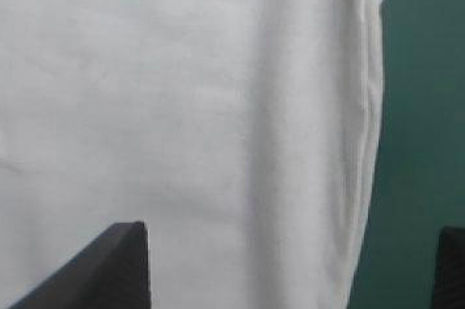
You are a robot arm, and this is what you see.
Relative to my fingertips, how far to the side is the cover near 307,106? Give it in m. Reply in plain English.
The side offset from the fingertips to the cover near 307,106 works out to 0.005 m right.
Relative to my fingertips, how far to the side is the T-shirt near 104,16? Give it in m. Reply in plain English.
The side offset from the fingertips to the T-shirt near 104,16 works out to 0.053 m left.
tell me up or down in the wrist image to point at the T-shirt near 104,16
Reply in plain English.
For the jaws to point directly at the T-shirt near 104,16, the camera frame direction is up.
